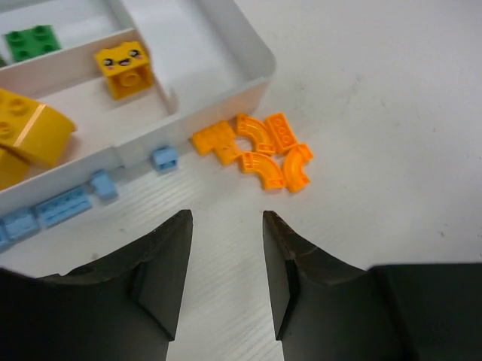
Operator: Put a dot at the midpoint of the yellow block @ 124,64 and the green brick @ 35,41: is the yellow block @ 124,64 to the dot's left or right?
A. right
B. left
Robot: A
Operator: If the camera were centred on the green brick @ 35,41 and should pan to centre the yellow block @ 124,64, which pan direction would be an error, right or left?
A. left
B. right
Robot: A
